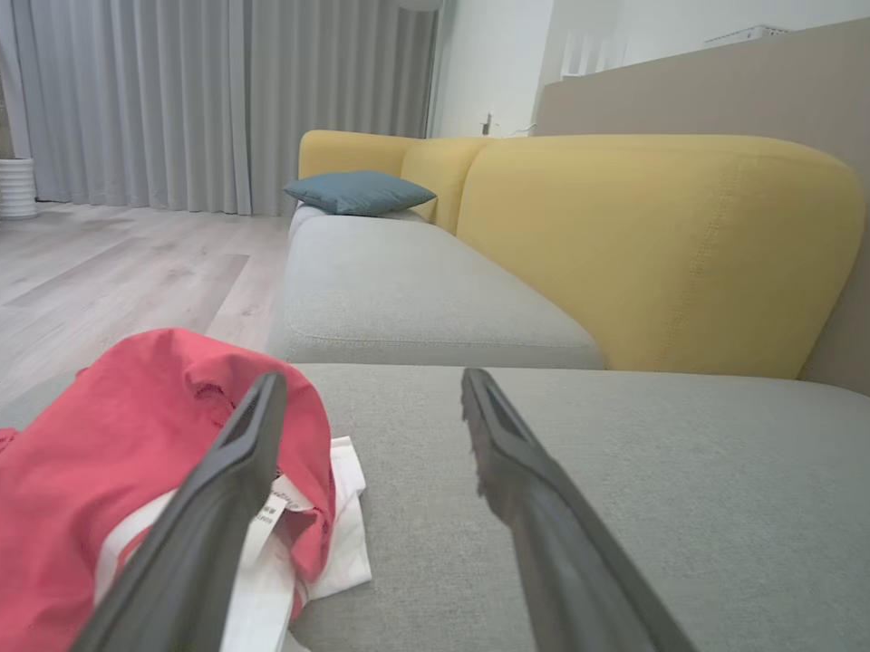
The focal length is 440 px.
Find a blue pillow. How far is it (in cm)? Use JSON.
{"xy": [348, 193], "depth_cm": 167.9}
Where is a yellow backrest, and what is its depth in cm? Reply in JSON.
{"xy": [682, 236], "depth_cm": 64.3}
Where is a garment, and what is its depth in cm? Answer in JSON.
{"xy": [62, 476], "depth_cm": 19.8}
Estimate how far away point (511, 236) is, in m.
1.199
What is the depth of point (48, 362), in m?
1.156
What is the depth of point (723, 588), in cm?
25.4
